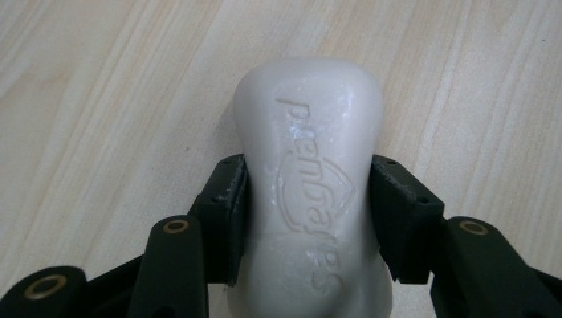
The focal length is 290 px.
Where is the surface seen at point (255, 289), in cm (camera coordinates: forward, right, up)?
(7.1, -0.6, -3.2)

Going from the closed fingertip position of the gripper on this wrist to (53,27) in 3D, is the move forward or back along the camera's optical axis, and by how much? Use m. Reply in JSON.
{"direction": "forward", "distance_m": 0.019}

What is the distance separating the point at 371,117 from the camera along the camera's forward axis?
81mm

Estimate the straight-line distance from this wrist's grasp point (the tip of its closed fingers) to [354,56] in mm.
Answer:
59

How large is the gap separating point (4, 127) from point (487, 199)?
8.10 inches

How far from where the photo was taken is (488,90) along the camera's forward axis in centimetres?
12.2

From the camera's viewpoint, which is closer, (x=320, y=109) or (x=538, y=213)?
(x=320, y=109)

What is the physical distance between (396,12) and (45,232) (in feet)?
0.583

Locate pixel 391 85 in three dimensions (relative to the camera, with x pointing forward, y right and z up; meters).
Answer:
(0.123, 0.047, 0.032)

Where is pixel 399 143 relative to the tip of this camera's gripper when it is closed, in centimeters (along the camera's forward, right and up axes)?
(0.5, 3.9, 1.4)

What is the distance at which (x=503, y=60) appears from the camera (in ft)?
0.408

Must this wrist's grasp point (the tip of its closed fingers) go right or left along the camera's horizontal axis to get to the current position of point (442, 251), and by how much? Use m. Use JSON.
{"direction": "right", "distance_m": 0.027}

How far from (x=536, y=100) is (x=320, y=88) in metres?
0.107

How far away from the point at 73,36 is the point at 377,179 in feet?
0.481

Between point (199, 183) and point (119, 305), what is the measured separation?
2.44 inches

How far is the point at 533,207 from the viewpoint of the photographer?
113 mm

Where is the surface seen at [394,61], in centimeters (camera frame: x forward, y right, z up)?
(12.5, 4.9, 4.3)

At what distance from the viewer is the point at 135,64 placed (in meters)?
0.128

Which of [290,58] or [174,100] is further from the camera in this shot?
[174,100]

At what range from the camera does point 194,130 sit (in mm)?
122

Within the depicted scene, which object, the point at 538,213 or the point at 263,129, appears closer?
the point at 263,129

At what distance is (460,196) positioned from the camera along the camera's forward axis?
0.115 m

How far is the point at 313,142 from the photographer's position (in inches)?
2.93

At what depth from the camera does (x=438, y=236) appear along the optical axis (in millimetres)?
67

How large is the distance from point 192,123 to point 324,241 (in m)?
0.080
